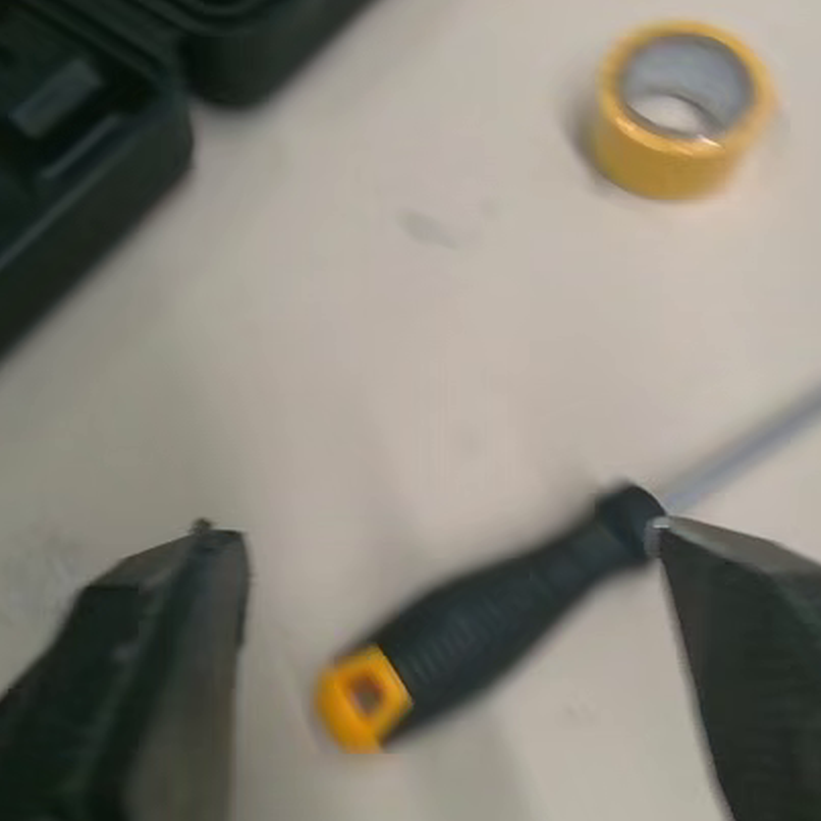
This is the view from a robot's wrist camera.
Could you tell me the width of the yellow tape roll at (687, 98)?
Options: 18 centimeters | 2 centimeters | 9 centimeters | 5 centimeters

5 centimeters

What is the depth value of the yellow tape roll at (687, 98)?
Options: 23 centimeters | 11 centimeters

23 centimeters

